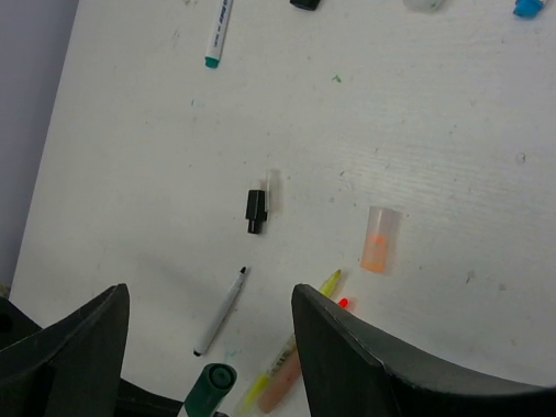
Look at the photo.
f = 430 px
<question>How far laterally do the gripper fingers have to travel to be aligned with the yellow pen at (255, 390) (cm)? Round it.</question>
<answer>My estimate is 3 centimeters to the right.</answer>
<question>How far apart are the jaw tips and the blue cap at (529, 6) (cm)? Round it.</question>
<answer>My estimate: 22 centimeters.</answer>
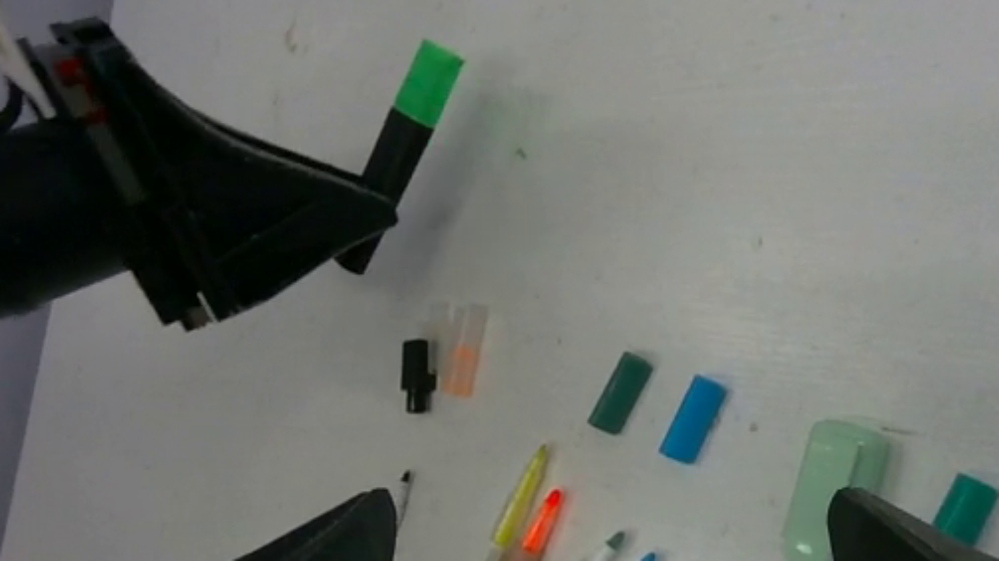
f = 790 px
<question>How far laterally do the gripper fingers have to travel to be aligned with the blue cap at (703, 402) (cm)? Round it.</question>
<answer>My estimate is 3 centimeters to the right.</answer>
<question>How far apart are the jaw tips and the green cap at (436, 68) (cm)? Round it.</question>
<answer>My estimate: 24 centimeters.</answer>
